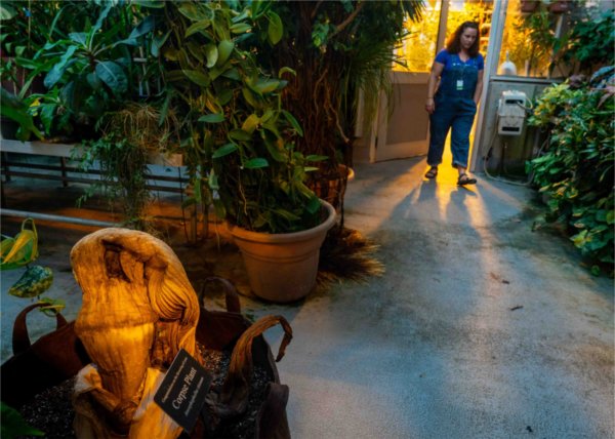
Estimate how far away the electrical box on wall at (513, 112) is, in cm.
387.3
